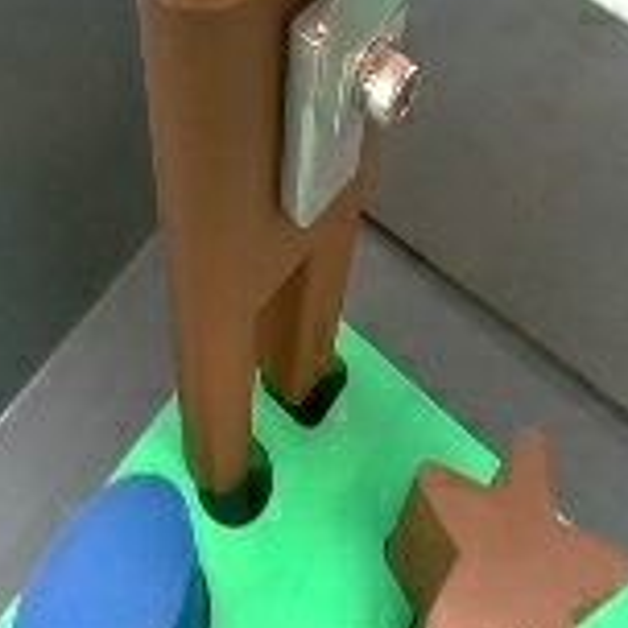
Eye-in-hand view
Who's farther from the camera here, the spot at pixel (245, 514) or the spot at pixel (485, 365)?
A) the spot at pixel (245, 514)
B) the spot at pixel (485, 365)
B
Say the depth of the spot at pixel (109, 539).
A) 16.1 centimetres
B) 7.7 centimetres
A
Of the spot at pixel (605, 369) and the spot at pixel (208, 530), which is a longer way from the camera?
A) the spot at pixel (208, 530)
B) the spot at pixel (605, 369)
B
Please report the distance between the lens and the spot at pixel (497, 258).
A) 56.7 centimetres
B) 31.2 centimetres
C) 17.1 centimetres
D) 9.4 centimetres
B
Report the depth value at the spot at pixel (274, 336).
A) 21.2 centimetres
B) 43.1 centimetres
A
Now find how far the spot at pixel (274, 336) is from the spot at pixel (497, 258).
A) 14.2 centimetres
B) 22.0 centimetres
A
